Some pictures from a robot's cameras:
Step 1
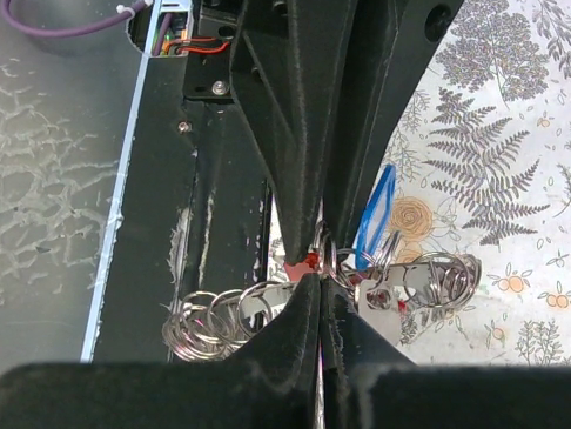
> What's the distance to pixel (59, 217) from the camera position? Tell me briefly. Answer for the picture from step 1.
Its depth is about 15.7 inches.
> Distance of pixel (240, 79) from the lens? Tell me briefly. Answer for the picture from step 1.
Its depth is about 7.0 inches.
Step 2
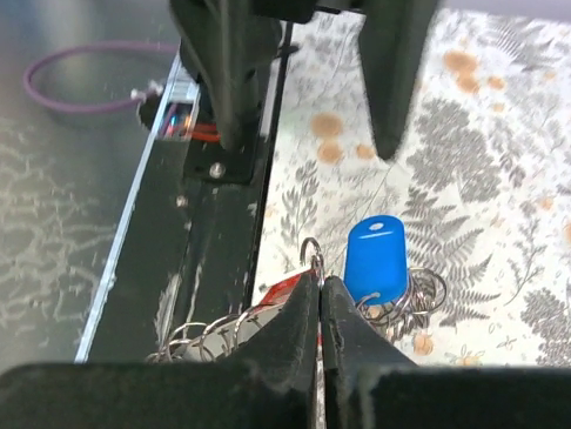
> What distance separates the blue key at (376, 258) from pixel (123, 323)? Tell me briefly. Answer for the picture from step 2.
Approximately 12.2 inches.
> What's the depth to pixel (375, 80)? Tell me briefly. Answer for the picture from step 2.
The camera is 6.9 inches from pixel (375, 80).
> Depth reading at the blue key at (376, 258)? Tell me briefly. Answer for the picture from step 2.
About 6.0 inches.
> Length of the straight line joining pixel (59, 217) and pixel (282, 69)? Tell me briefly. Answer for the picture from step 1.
About 12.2 inches.
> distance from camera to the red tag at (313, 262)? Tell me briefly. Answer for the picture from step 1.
The camera is 5.9 inches from the red tag at (313, 262).
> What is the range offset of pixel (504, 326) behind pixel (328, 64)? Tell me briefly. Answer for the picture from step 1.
I'd say 8.0 inches.
